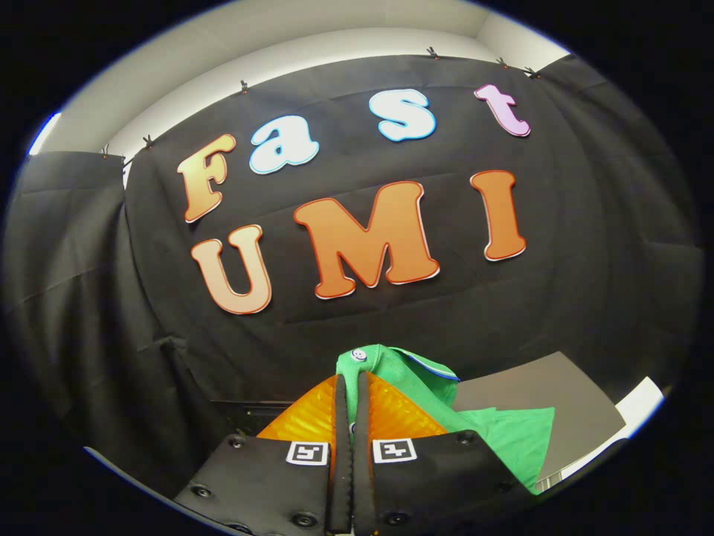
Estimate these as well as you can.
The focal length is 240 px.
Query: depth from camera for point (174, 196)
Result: 76.4 cm
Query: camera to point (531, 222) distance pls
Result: 64.9 cm
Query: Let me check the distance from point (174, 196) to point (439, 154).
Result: 101.9 cm
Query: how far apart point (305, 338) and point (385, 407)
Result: 71.9 cm
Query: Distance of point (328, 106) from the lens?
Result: 67.7 cm
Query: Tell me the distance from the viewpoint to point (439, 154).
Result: 65.3 cm
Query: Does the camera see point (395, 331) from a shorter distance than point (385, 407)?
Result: No
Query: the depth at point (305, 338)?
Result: 76.6 cm
